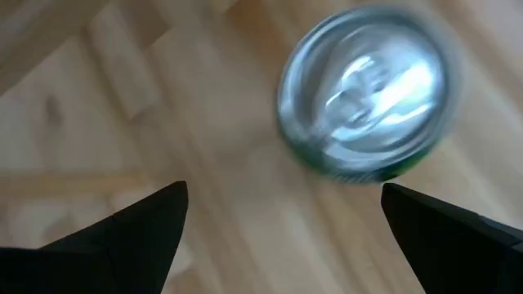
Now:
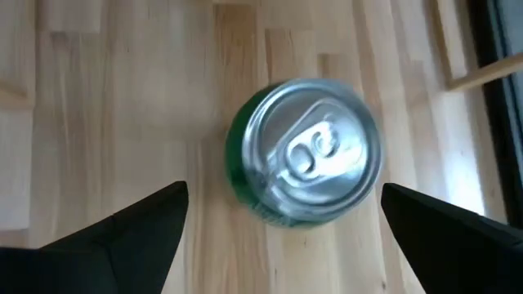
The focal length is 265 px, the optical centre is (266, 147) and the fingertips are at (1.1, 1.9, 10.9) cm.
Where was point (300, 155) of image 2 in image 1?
[346, 103]
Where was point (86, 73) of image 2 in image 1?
[166, 133]
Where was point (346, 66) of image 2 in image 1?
out of view
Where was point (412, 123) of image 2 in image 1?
out of view
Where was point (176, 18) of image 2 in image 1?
[203, 45]
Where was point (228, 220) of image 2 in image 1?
[340, 196]
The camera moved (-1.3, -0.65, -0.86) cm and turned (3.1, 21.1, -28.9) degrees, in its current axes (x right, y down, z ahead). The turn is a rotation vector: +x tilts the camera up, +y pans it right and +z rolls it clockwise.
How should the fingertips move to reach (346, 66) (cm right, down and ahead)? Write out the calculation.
Same point in image 1: out of view, so can't triangulate
Depth ≈ 24.8 cm
Right of the camera = (x − centre x) × depth ÷ focal length = (346 − 266) × 24.8 ÷ 265 = 7.5 cm
Down from the camera = (y − centre y) × depth ÷ focal length = (66 − 147) × 24.8 ÷ 265 = -7.6 cm
From the fingertips = (right, down, depth) − fingertips = (7.5, -7.6, 24.8) − (1.1, 1.9, 10.9) = (6.4, -9.5, 13.9) cm
Between the fingers? no
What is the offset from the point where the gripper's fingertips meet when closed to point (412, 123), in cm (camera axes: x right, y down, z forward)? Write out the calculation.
Same point in image 1: out of view, so can't triangulate
Depth ≈ 25.5 cm
Right of the camera = (x − centre x) × depth ÷ focal length = (412 − 266) × 25.5 ÷ 265 = 14.0 cm
Down from the camera = (y − centre y) × depth ÷ focal length = (123 − 147) × 25.5 ÷ 265 = -2.3 cm
From the fingertips = (right, down, depth) − fingertips = (14.0, -2.3, 25.5) − (1.1, 1.9, 10.9) = (12.9, -4.2, 14.6) cm
Between the fingers? no
